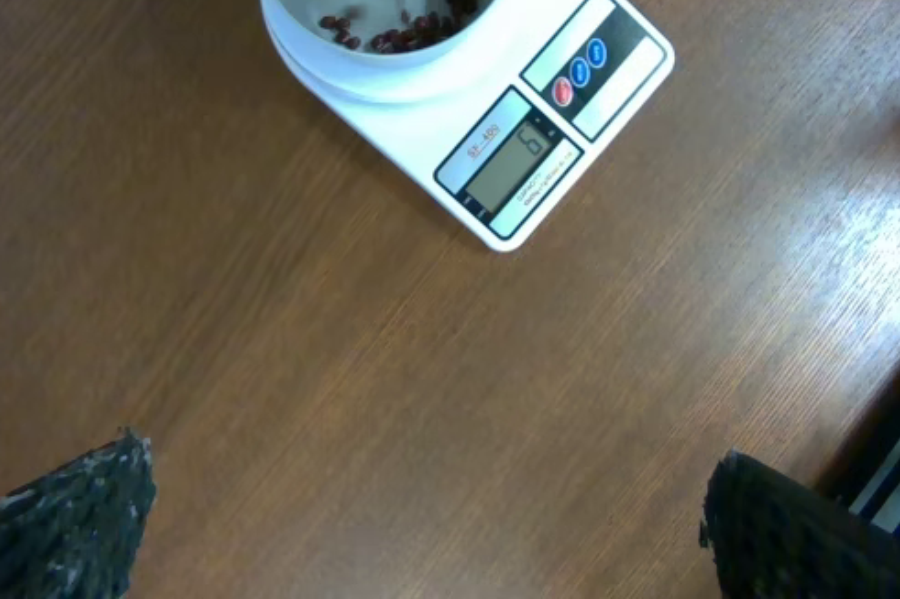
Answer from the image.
[request] Is the separation between the red button and the tool tip below 17 centimeters?
[reply] No.
[request] Is the scale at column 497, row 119 less than 50 centimeters from where the fingers end?
[reply] Yes.
